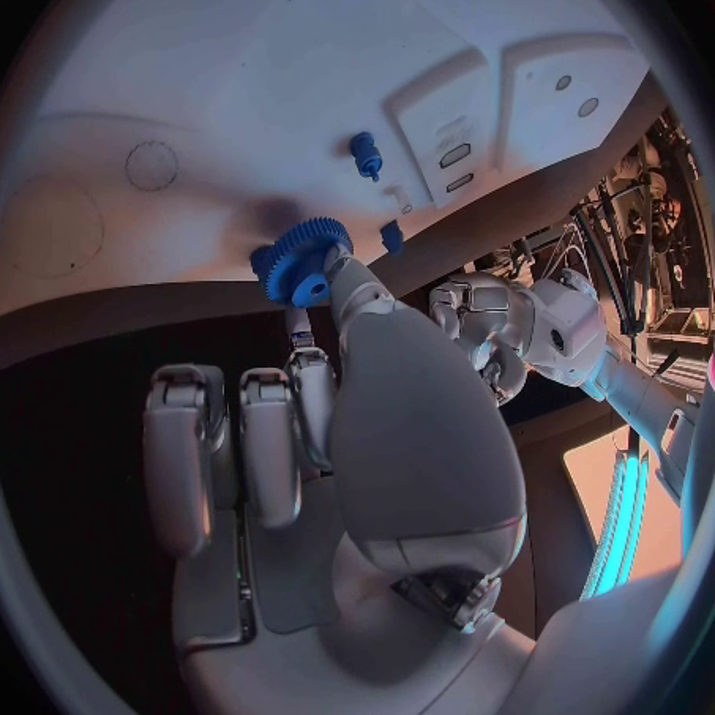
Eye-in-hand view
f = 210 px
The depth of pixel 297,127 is 6.8 cm.
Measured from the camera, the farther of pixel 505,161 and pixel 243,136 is pixel 505,161.
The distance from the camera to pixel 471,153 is 10.6 cm.
